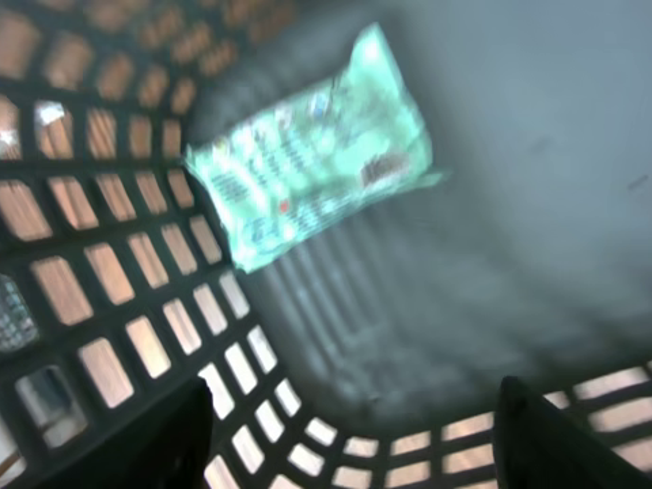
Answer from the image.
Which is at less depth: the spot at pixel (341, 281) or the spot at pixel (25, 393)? spot at pixel (25, 393)
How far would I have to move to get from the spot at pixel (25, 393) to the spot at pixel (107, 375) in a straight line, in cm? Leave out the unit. 3.0
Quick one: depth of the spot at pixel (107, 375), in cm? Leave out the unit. 17.4
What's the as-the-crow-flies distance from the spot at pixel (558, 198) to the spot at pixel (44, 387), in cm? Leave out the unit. 23.8
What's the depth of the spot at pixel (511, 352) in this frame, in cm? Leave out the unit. 24.2
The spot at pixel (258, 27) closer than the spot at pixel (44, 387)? No
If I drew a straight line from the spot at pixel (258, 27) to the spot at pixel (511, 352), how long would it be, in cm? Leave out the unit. 21.9
